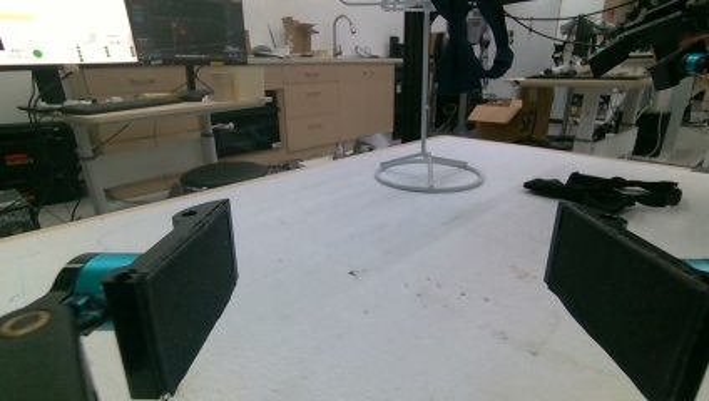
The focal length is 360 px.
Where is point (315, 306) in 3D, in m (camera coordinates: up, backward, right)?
(-0.065, -0.220, -0.024)

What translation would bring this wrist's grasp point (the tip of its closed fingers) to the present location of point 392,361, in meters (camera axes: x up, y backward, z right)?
(-0.072, -0.064, 0.009)

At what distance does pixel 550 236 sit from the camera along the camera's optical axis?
30.2cm

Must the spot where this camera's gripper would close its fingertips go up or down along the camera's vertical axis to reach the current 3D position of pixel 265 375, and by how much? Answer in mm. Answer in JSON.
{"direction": "down", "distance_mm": 75}

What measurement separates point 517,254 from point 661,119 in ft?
11.170

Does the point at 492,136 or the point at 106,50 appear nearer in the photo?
the point at 106,50

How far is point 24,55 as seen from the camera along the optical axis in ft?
4.121

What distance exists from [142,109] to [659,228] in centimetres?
151.4

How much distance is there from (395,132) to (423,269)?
11.663 feet

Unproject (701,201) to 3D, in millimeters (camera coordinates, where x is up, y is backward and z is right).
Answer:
(-1, -374, 360)

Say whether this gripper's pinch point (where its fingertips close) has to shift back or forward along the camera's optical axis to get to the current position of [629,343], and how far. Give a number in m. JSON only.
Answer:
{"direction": "back", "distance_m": 0.043}

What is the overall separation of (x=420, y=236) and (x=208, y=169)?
1230mm

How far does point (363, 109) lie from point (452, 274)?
10.731ft

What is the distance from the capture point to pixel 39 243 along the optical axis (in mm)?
307

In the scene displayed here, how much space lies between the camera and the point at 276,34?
10.022 ft

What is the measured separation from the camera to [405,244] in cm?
29.5

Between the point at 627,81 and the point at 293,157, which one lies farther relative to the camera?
the point at 293,157

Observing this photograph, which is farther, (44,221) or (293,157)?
(293,157)

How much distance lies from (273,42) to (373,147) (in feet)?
4.478

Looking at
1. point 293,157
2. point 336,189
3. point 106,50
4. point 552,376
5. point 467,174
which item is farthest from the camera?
point 293,157

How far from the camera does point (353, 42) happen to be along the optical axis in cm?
350.0

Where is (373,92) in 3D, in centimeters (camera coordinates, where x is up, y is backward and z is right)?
(101.3, -341.7, 17.8)

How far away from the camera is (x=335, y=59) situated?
309.0cm

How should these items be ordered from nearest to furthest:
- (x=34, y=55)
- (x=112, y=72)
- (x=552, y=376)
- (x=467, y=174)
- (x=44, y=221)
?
1. (x=552, y=376)
2. (x=467, y=174)
3. (x=34, y=55)
4. (x=44, y=221)
5. (x=112, y=72)

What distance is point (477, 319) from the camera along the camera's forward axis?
205 mm

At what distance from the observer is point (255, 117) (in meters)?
2.852

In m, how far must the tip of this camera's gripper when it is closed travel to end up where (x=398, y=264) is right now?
0.158
